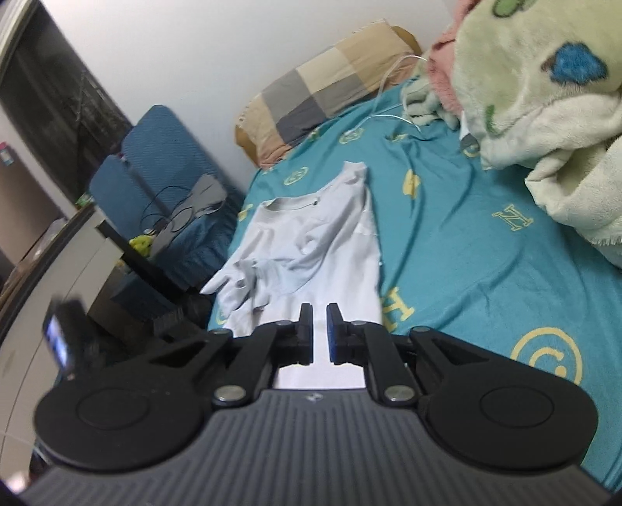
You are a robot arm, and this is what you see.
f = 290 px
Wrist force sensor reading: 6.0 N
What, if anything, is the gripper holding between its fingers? The gripper is not holding anything.
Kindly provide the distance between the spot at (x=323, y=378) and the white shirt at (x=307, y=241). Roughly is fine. 9 inches
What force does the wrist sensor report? 6.0 N
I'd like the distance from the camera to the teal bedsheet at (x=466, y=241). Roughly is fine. 12 inches
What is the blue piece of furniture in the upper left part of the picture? A blue chair
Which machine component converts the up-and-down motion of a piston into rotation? A crankshaft
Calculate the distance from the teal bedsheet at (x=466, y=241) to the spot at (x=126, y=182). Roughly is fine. 59 inches
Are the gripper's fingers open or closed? The gripper is nearly closed, with only a narrow gap between its fingers.
